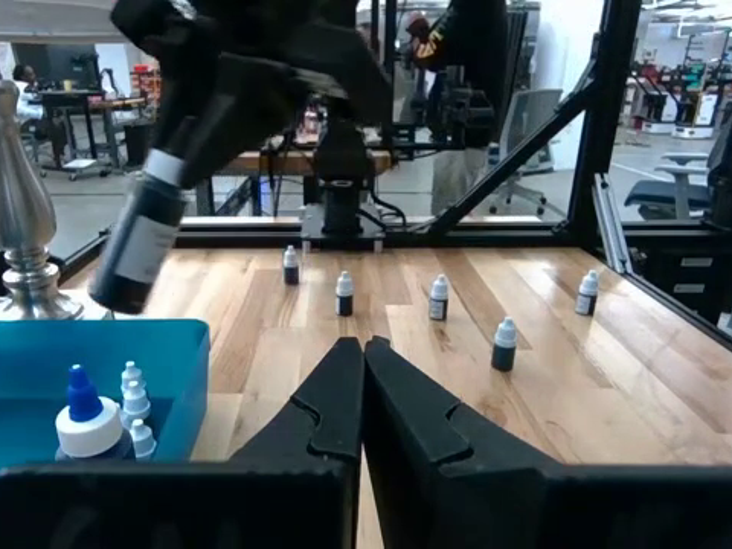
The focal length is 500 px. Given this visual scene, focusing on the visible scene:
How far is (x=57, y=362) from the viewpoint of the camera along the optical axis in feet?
1.277

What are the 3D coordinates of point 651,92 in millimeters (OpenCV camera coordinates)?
(2405, -1542, 4388)

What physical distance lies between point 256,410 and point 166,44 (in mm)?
271

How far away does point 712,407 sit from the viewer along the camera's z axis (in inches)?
16.27

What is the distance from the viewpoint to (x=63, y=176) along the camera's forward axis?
15.812 feet

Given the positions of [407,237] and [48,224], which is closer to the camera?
[48,224]

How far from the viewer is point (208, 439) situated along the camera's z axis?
0.355 metres

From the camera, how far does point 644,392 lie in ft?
1.393

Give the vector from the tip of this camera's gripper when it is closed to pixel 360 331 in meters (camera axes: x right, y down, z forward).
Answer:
(-0.007, 0.041, 0.419)

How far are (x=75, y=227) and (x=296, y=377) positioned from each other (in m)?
3.382

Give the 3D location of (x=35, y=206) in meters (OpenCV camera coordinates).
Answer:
(-0.311, -0.064, 0.437)

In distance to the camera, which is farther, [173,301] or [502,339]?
[173,301]

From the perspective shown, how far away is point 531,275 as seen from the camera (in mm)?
706

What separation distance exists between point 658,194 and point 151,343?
3.758m

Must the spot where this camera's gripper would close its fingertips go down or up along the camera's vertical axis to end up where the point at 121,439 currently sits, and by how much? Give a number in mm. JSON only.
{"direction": "down", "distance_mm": 60}

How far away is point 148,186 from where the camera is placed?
10.66 inches

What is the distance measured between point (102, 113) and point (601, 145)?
16.539ft

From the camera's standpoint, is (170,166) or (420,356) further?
(420,356)

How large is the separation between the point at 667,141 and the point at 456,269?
4.536 m

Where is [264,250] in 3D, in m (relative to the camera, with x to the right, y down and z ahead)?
(-0.169, -0.039, 0.808)

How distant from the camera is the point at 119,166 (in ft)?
16.214

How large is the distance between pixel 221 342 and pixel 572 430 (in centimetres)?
33.1

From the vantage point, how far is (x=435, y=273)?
0.707 meters

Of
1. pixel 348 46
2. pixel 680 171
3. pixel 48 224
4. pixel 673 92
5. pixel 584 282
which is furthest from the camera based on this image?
pixel 673 92

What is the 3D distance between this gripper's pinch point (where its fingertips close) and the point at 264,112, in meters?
0.213

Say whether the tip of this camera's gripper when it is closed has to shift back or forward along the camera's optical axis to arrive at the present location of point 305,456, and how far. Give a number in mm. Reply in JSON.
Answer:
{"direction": "back", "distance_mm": 51}

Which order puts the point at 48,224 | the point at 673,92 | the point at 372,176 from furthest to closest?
1. the point at 673,92
2. the point at 372,176
3. the point at 48,224
